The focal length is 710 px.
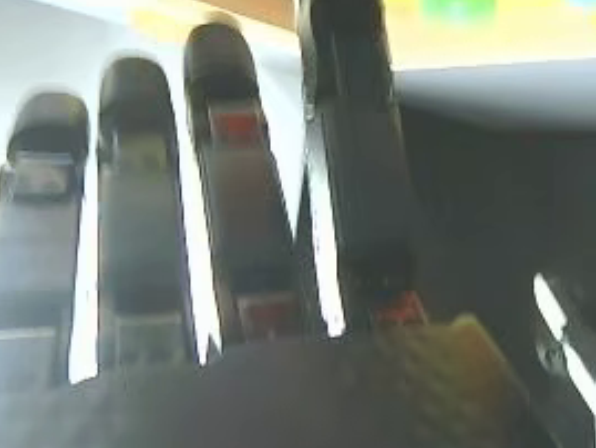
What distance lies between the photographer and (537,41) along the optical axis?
13.65 inches

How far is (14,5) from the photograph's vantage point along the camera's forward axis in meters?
0.457

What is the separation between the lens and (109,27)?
502 mm

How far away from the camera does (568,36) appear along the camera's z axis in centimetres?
33.6
